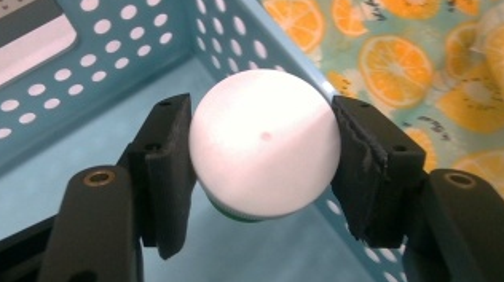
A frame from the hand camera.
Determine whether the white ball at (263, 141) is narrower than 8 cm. yes
